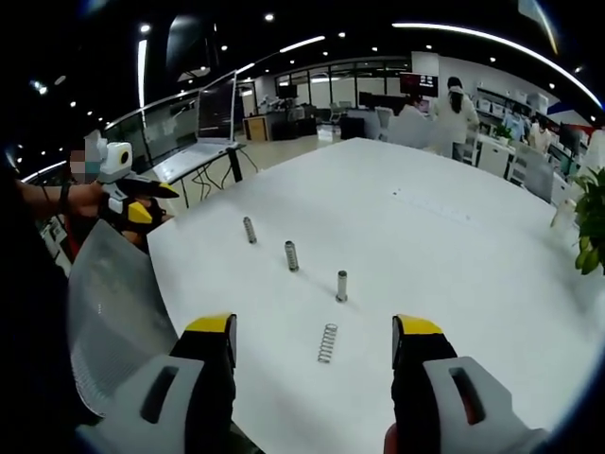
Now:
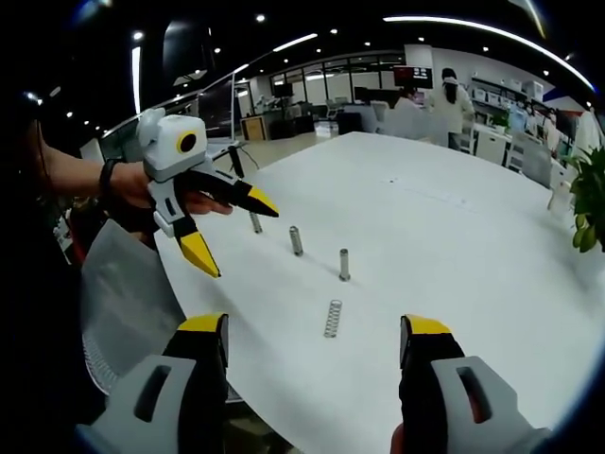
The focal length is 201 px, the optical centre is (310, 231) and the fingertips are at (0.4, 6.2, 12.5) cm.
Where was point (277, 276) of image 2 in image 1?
[272, 292]
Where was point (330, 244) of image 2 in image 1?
[327, 260]
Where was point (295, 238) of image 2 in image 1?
[291, 254]
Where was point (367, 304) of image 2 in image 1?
[364, 328]
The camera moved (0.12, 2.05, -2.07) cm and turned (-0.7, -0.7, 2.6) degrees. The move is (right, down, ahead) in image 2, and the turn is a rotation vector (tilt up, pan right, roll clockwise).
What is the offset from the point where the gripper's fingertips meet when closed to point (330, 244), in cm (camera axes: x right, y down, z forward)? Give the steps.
Same point in image 1: (327, 260)
Lens distortion: small
With the camera's turn undone = (327, 260) rotated by (0.7, 0.7, -2.6) degrees = (331, 257)
Parallax in y = 257 - 244 = 13 px
Pixels from centre = 257 - 231 = 26 px
Depth = (focal length * move down - pixels from centre * move ahead) / parallax = (201 * 2.05 - 26 * (-2.07)) / 13 = (412.05 - (-53.82)) / 13 = 465.87 / 13 = 35.8 cm
Right of the camera = (x - centre x) * depth / focal length = (330 - 310) * 35.8 / 201 = 3.6 cm
Down from the camera = (y - centre y) * depth / focal length = (244 - 231) * 35.8 / 201 = 2.3 cm
Offset = (right, down, depth) - fingertips = (3.6, 2.3, 35.8) - (0.4, 6.2, 12.5) = (3.2, -3.9, 23.3) cm
Between the fingers? no
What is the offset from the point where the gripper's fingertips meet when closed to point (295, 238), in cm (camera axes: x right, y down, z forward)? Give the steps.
Same point in image 1: (291, 254)
Lens distortion: small
With the camera's turn undone = (291, 254) rotated by (0.7, 0.7, -2.6) degrees = (295, 252)
Parallax in y = 252 - 238 = 14 px
Pixels from centre = 252 - 231 = 21 px
Depth = (focal length * move down - pixels from centre * move ahead) / parallax = (201 * 2.05 - 21 * (-2.07)) / 14 = (412.05 - (-43.47)) / 14 = 455.52 / 14 = 32.5 cm
Right of the camera = (x - centre x) * depth / focal length = (295 - 310) * 32.5 / 201 = -2.4 cm
Down from the camera = (y - centre y) * depth / focal length = (238 - 231) * 32.5 / 201 = 1.1 cm
Offset = (right, down, depth) - fingertips = (-2.4, 1.1, 32.5) - (0.4, 6.2, 12.5) = (-2.8, -5.1, 20.0) cm
Between the fingers? no
